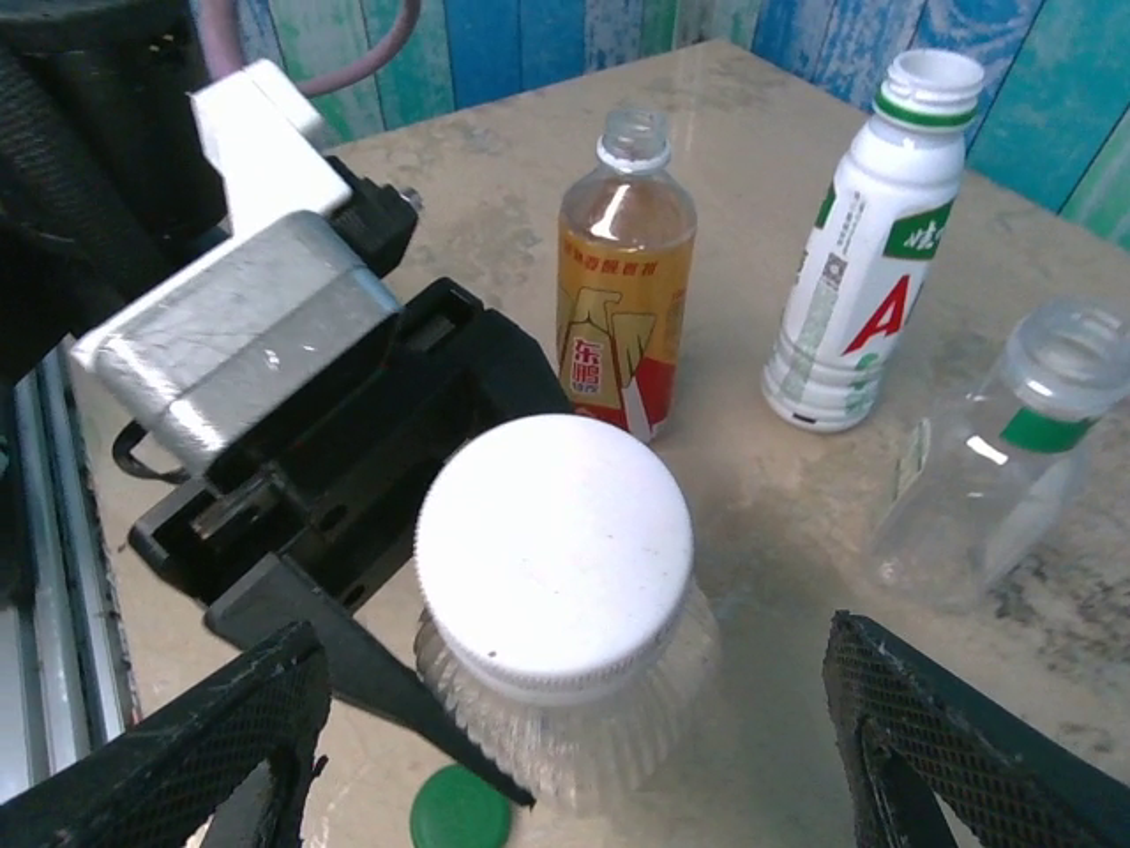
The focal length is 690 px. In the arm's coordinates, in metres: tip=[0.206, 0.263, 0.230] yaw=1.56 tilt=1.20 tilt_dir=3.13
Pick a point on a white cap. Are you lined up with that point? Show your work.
White cap: at (555, 543)
Spot straight below the gripper: (575, 655)
Gap right in the image ≈ -0.002 m
Gap up in the image ≈ 0.010 m
Image right, in the arm's axes = (cos(yaw), sin(yaw)) = (cos(1.56), sin(1.56)) = (0.011, 1.000)
Image up, in the arm's axes = (-sin(yaw), cos(yaw)) = (-1.000, 0.011)
Move = gap right · image right + gap up · image up = -0.002 · (0.011, 1.000) + 0.010 · (-1.000, 0.011) = (-0.010, -0.002) m
Goal = tip + move = (0.206, 0.263) + (-0.010, -0.002) = (0.196, 0.261) m
Length of the move = √((-0.010)² + (-0.002)²) = 0.010 m
Lined up (within 0.02 m)? 0.010 < 0.02, so yes
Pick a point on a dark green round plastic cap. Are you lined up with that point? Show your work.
Dark green round plastic cap: at (456, 811)
Spot straight below the gripper: (575, 655)
Gap right in the image ≈ -0.049 m
Gap up in the image ≈ 0.025 m (measured in the arm's xy plane; from this camera angle, the point appears below the landing spot)
Image right, in the arm's axes = (cos(yaw), sin(yaw)) = (cos(1.56), sin(1.56)) = (0.011, 1.000)
Image up, in the arm's axes = (-sin(yaw), cos(yaw)) = (-1.000, 0.011)
Move = gap right · image right + gap up · image up = -0.049 · (0.011, 1.000) + 0.025 · (-1.000, 0.011) = (-0.026, -0.049) m
Goal = tip + move = (0.206, 0.263) + (-0.026, -0.049) = (0.180, 0.214) m
Length of the move = √((-0.026)² + (-0.049)²) = 0.055 m
Lined up (within 0.02 m)? 0.055 ≥ 0.02, so no
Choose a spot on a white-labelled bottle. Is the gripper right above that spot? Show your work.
White-labelled bottle: at (885, 211)
Spot straight below the gripper: (575, 655)
Gap right in the image ≈ 0.137 m
Gap up in the image ≈ 0.227 m
Image right, in the arm's axes = (cos(yaw), sin(yaw)) = (cos(1.56), sin(1.56)) = (0.011, 1.000)
Image up, in the arm's axes = (-sin(yaw), cos(yaw)) = (-1.000, 0.011)
Move = gap right · image right + gap up · image up = 0.137 · (0.011, 1.000) + 0.227 · (-1.000, 0.011) = (-0.225, 0.139) m
Goal = tip + move = (0.206, 0.263) + (-0.225, 0.139) = (-0.019, 0.402) m
Length of the move = √((-0.225)² + 0.139²) = 0.264 m
Lined up (within 0.02 m)? 0.264 ≥ 0.02, so no
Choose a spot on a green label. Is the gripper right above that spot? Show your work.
Green label: at (915, 234)
Spot straight below the gripper: (575, 655)
Gap right in the image ≈ 0.153 m
Gap up in the image ≈ 0.226 m
Image right, in the arm's axes = (cos(yaw), sin(yaw)) = (cos(1.56), sin(1.56)) = (0.011, 1.000)
Image up, in the arm's axes = (-sin(yaw), cos(yaw)) = (-1.000, 0.011)
Move = gap right · image right + gap up · image up = 0.153 · (0.011, 1.000) + 0.226 · (-1.000, 0.011) = (-0.224, 0.155) m
Goal = tip + move = (0.206, 0.263) + (-0.224, 0.155) = (-0.018, 0.418) m
Length of the move = √((-0.224)² + 0.155²) = 0.272 m
Lined up (within 0.02 m)? 0.272 ≥ 0.02, so no
